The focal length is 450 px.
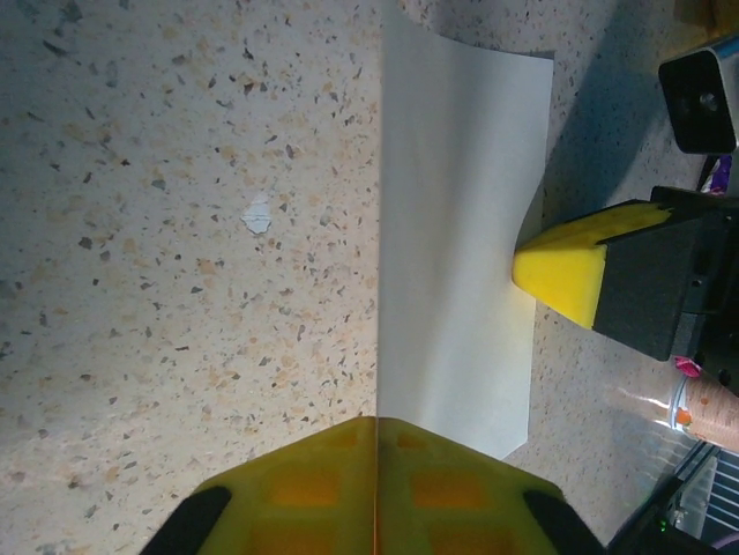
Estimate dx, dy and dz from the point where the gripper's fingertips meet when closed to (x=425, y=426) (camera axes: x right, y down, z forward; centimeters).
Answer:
(2.2, 2.6, 9.0)

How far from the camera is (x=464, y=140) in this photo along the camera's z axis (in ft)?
0.54

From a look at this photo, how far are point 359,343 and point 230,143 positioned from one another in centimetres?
7.5

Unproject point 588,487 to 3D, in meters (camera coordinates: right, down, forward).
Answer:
(0.160, 0.153, 0.324)

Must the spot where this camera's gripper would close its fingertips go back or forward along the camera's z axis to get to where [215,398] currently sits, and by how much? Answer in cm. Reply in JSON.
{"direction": "forward", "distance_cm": 2.8}

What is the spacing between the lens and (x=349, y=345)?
0.15 meters

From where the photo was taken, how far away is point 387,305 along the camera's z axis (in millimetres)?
156

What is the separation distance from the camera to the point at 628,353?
32.5 centimetres

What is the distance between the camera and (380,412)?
164 mm

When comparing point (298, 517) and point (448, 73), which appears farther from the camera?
point (448, 73)

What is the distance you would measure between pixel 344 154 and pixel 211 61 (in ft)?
0.14

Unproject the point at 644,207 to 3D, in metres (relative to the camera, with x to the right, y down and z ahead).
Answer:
(0.122, -0.031, 0.197)

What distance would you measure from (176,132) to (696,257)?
0.19m

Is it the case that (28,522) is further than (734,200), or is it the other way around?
(734,200)

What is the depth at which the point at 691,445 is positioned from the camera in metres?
0.53

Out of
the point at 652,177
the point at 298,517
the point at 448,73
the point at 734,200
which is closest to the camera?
the point at 298,517

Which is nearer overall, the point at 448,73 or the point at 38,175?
the point at 38,175

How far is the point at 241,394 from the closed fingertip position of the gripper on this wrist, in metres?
0.05

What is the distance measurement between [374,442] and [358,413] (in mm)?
82

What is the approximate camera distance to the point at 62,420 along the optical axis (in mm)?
98

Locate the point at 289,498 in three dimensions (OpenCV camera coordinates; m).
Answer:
(-0.013, 0.036, 0.072)

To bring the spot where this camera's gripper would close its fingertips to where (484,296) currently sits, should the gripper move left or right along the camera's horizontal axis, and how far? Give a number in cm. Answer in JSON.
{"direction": "right", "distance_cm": 4.8}

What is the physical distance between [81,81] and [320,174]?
0.06 meters

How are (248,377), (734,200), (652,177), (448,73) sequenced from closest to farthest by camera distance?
(248,377), (448,73), (734,200), (652,177)

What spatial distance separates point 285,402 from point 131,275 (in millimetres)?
59

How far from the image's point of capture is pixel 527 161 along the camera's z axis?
19.4cm

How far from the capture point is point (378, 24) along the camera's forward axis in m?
0.13
